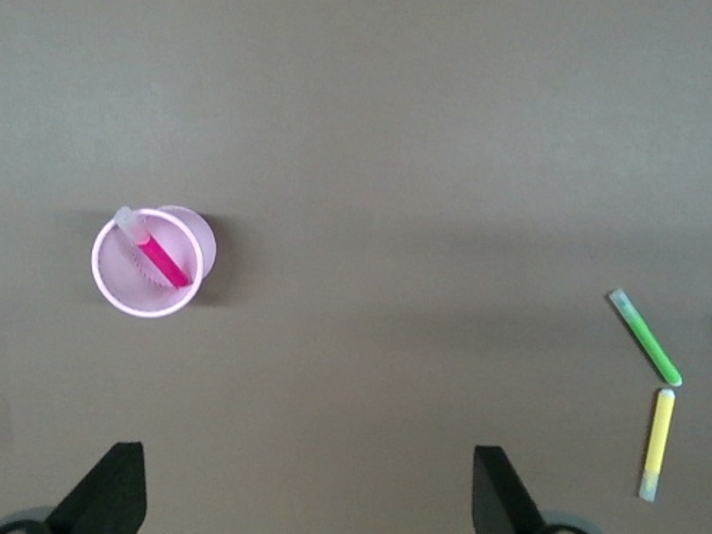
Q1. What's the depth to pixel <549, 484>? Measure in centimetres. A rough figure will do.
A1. 64 cm

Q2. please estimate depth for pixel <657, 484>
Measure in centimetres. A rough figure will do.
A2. 65 cm

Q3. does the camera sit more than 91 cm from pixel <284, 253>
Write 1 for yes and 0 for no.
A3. 0

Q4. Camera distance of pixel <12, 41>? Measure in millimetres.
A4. 500 mm

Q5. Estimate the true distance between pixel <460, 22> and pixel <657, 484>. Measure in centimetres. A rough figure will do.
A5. 56 cm

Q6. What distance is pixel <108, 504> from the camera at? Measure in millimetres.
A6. 127 mm

